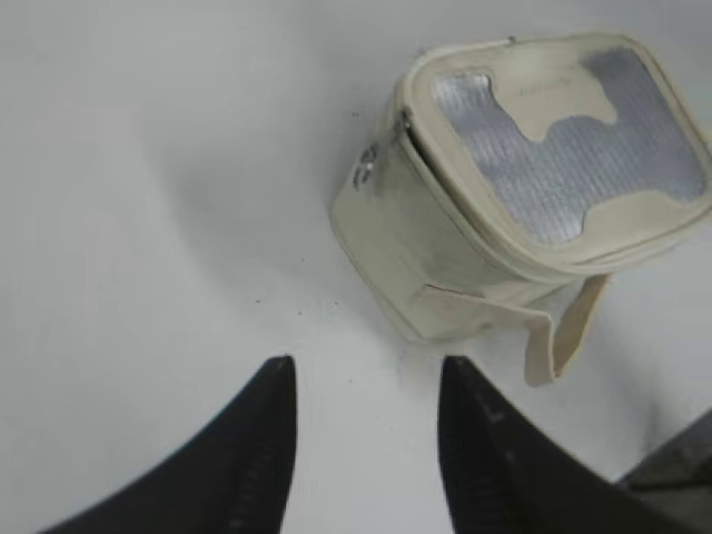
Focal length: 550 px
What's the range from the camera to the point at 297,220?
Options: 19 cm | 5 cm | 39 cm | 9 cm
39 cm
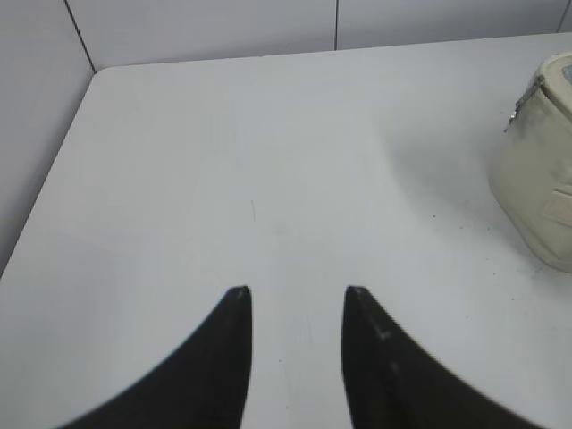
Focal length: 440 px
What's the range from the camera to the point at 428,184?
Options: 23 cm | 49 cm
49 cm
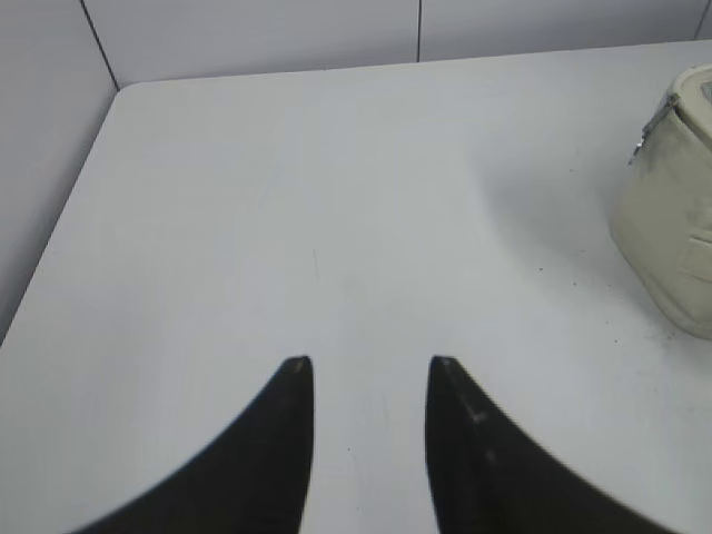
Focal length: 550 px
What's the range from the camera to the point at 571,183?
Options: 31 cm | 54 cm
54 cm
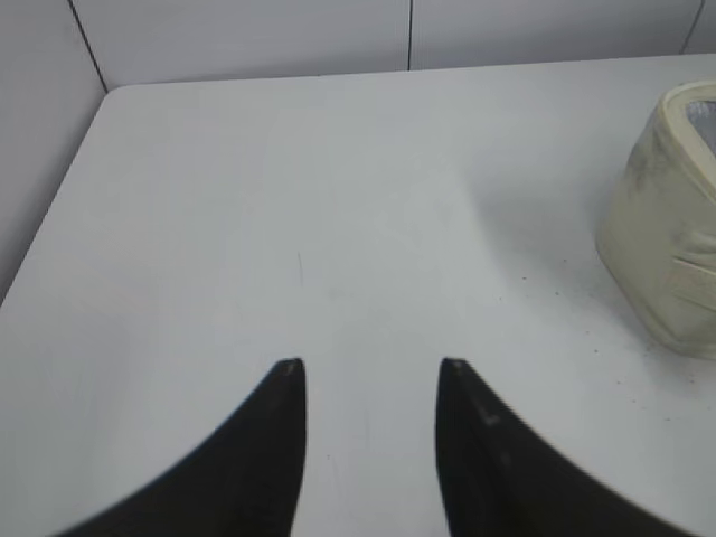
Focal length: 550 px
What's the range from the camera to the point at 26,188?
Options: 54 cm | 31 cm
54 cm
